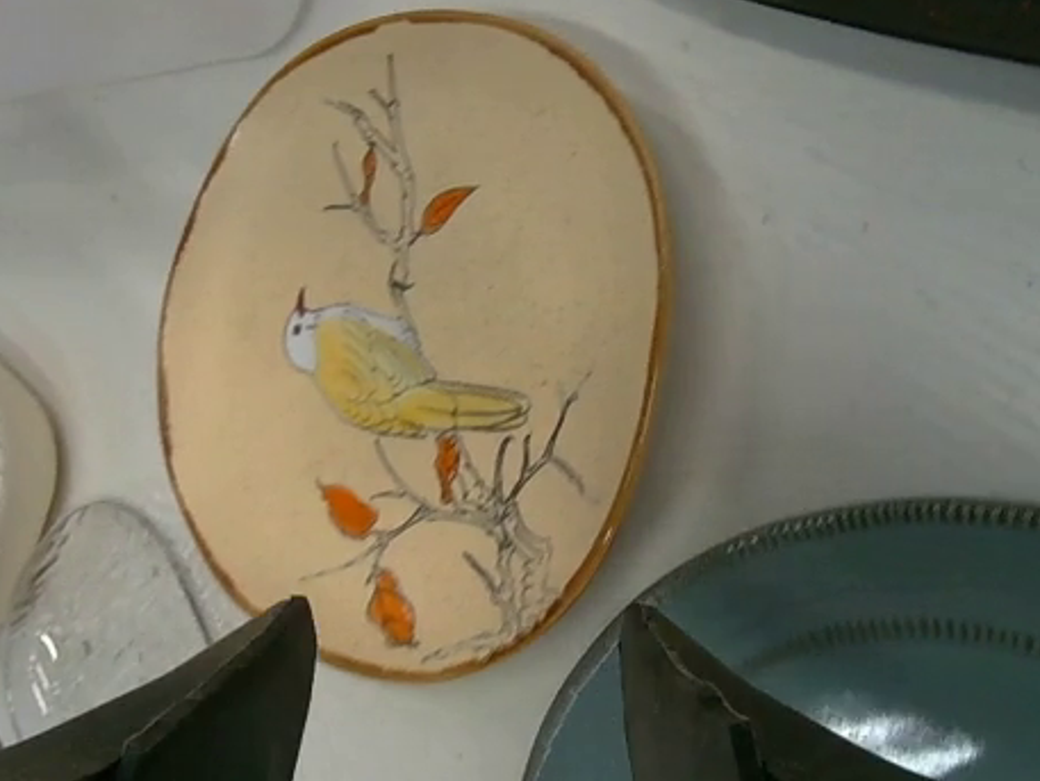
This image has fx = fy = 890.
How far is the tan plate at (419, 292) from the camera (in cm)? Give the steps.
Physical size ≈ 19.6 cm
Edges: (346, 666), (476, 14)
Size in the image = √((476 - 346)² + (666 - 14)²) = 665 px
Distance = focal length × physical size / size in the image = 890 × 19.6 / 665 = 26.2 cm
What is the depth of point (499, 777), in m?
0.28
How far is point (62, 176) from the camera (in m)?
0.41
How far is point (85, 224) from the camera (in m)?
0.40
